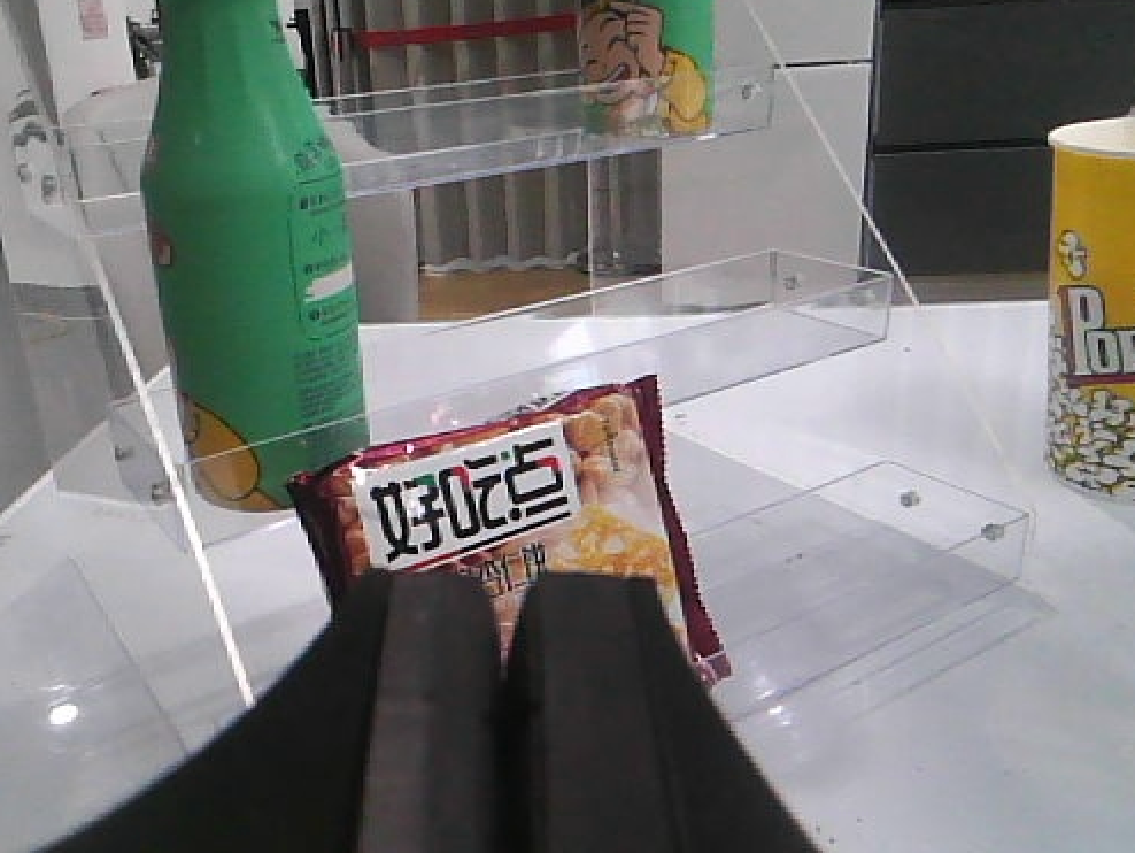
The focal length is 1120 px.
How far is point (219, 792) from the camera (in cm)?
7.4
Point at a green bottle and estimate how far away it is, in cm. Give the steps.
Pixel: (244, 178)
Edge pixels: (145, 211), (343, 187)
Span in the image = sqrt((343 - 145)**2 + (211 - 187)**2) = 199 px
Real span ~ 6.4 cm
Distance = focal length * real span / span in the image = 1120 * 6.4 / 199 = 36.0 cm
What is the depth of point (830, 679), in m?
0.449
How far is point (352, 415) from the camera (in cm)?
39.6
